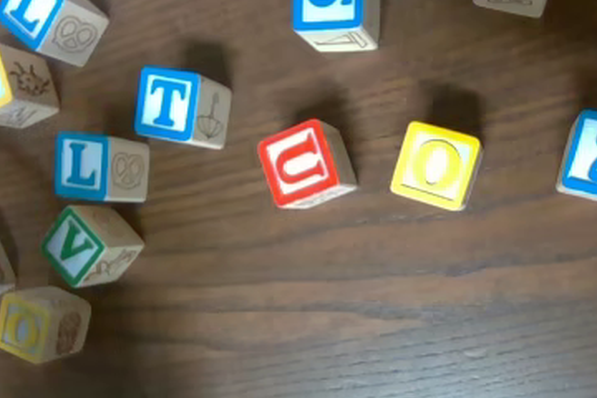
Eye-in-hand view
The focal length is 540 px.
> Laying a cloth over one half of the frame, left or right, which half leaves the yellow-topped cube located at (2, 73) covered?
Left
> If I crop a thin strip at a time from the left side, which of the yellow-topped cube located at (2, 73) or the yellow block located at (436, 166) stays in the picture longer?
The yellow block
